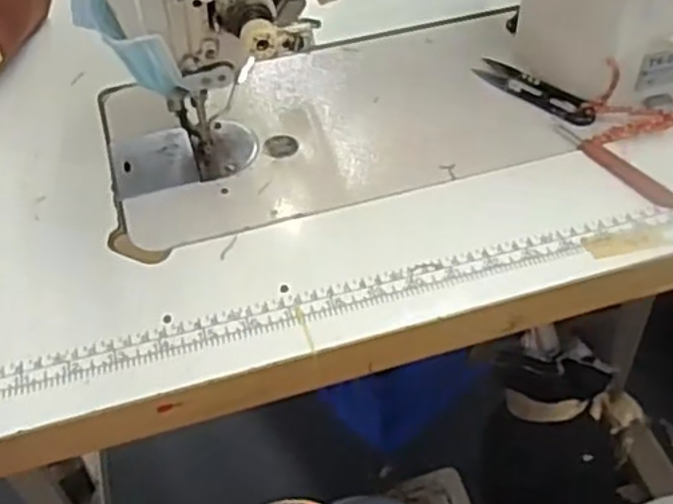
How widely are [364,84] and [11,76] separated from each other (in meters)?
0.275

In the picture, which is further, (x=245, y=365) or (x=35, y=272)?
(x=35, y=272)

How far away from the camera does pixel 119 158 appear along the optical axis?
0.575 metres

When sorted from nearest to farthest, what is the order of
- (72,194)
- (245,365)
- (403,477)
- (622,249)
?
(245,365) < (622,249) < (72,194) < (403,477)

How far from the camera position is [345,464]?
1118mm

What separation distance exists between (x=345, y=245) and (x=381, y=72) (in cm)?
18.3

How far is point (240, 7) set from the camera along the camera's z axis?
1.507 ft

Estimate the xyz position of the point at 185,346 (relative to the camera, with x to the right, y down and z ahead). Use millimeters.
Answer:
(-85, 53, 463)

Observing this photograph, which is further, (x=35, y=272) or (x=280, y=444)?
(x=280, y=444)

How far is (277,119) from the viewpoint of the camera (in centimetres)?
59.1

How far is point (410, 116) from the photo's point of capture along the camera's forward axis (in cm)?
60.1

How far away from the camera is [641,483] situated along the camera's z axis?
1.097m

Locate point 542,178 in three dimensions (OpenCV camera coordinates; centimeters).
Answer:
(13.6, -4.9, 54.0)

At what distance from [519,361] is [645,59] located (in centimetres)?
24.0

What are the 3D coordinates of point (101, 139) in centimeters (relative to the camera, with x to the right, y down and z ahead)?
(-16.8, -8.0, 58.7)

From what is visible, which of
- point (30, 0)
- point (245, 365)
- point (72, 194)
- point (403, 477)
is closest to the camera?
point (245, 365)

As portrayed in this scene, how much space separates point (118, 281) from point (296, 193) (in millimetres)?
129

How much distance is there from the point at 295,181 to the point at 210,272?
94 mm

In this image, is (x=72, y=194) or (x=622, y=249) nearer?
(x=622, y=249)

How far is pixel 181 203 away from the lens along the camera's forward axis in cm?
54.5

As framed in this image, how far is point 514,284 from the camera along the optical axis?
1.604 ft

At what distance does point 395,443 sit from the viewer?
1.108 m

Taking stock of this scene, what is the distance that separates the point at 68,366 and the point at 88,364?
0.011 m
